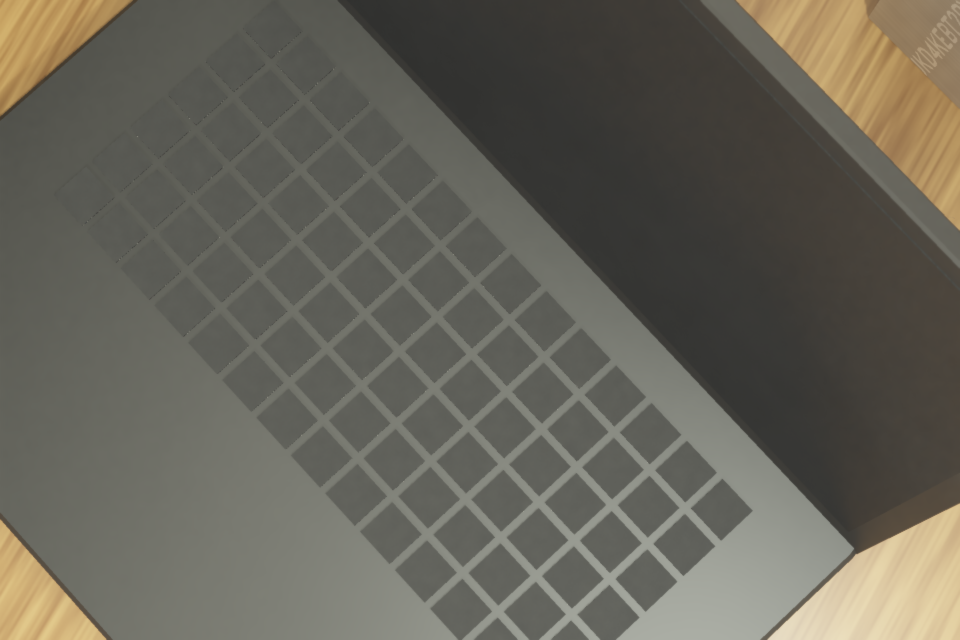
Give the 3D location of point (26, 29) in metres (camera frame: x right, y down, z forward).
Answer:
(-0.175, -0.112, 0.770)

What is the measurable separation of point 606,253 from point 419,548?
128 millimetres

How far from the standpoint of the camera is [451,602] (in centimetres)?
72.6

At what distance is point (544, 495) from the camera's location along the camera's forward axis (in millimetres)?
732

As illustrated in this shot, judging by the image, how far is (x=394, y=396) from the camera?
2.416 ft

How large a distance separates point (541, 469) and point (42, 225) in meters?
0.21

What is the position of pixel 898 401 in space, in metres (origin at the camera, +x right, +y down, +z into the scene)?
(0.130, 0.025, 0.621)

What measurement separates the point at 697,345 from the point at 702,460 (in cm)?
4.7

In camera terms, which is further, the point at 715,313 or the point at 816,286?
the point at 715,313

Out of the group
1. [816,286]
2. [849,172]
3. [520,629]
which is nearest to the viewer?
[849,172]

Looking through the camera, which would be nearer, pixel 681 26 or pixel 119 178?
pixel 681 26

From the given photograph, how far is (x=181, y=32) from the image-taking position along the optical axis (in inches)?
29.80

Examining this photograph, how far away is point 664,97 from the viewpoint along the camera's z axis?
0.60 metres

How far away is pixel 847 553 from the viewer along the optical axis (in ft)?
2.39

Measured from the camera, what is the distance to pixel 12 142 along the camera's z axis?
751 millimetres

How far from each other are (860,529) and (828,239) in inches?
6.49

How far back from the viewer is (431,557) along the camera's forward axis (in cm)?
72.8
